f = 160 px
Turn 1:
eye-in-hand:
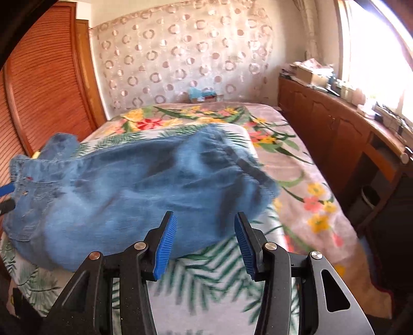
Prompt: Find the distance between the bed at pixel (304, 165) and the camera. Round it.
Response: It's about 67 cm away.

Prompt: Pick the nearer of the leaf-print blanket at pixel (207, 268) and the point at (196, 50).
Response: The leaf-print blanket at pixel (207, 268), by the look of it.

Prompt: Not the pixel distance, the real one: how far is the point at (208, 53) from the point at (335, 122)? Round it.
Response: My estimate is 157 cm.

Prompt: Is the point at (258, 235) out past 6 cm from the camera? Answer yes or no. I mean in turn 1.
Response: yes

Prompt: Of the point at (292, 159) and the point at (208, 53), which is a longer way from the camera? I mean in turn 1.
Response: The point at (208, 53) is deeper.

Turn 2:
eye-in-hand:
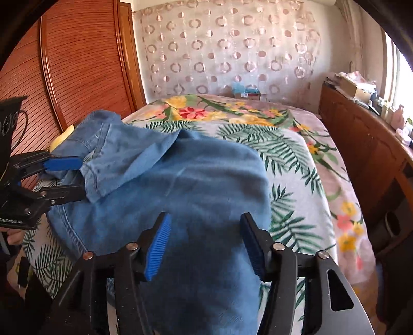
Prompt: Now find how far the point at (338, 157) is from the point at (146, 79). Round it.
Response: I get 243 cm.

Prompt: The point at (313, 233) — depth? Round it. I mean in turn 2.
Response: It's about 18 cm away.

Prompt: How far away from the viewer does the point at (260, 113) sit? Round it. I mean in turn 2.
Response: Roughly 113 cm.

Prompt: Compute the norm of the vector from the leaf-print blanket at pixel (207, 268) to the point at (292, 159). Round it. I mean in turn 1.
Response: 74 cm or so.

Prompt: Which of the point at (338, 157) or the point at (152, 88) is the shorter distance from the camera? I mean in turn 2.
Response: The point at (338, 157) is closer to the camera.

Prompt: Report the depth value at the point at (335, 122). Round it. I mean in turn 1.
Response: 87 cm, roughly.

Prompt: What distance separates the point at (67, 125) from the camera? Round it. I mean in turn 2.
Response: Approximately 71 cm.

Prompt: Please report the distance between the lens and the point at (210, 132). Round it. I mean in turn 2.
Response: The depth is 40 cm.

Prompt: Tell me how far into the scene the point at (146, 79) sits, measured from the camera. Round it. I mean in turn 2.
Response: 195 cm.

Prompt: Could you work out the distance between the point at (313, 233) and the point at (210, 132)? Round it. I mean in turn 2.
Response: Around 33 cm.

